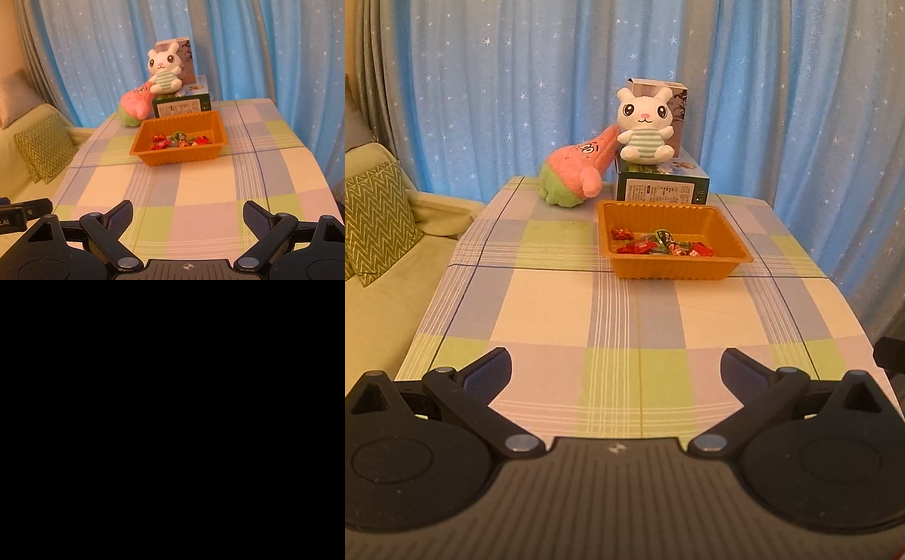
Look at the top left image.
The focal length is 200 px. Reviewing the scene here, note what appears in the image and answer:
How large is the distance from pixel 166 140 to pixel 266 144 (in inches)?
13.41

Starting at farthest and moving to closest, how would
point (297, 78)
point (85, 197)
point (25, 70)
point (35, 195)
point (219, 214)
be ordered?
point (25, 70), point (35, 195), point (297, 78), point (85, 197), point (219, 214)

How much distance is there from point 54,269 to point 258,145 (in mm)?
630

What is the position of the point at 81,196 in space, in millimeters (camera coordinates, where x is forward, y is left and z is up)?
(562, 280, -167)

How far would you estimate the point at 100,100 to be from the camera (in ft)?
4.627

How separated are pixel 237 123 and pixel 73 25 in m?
1.226

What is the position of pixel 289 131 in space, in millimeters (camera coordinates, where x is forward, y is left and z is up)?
(622, -398, 35)

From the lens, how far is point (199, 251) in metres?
0.358

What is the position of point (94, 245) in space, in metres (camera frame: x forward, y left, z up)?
(0.068, 0.031, -0.040)

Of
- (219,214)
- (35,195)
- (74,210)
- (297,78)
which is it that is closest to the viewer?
(219,214)

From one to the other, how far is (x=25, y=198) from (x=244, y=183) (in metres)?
1.405

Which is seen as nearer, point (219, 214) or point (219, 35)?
point (219, 214)

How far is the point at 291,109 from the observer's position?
0.927 meters

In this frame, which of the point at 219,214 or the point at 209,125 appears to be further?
the point at 209,125

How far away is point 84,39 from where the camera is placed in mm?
1140

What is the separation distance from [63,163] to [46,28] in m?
1.033

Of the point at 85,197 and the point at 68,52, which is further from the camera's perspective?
the point at 68,52

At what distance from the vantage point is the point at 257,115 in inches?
29.60

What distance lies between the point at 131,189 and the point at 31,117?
1264mm

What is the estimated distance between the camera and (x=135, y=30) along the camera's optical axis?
39.20 inches

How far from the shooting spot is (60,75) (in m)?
1.369

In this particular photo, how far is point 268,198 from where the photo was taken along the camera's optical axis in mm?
426

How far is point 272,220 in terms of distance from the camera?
86mm
